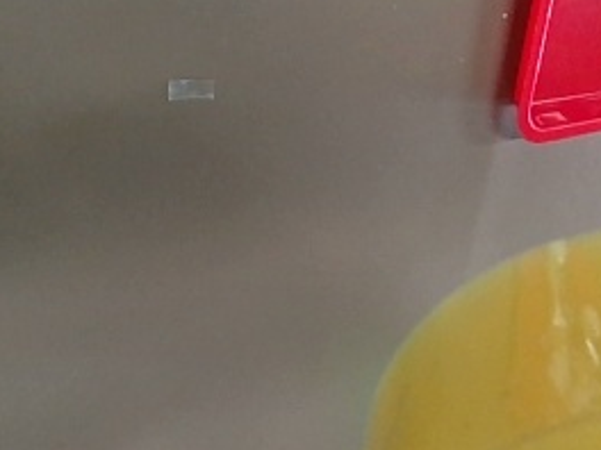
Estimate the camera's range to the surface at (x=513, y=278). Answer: Approximately 14.1 centimetres.
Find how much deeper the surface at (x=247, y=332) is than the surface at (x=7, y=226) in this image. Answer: Approximately 14.4 centimetres.
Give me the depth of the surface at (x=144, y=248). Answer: Approximately 61.6 centimetres.
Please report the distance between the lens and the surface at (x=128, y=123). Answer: Approximately 57.0 centimetres.
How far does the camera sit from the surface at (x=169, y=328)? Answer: Approximately 65.6 centimetres.
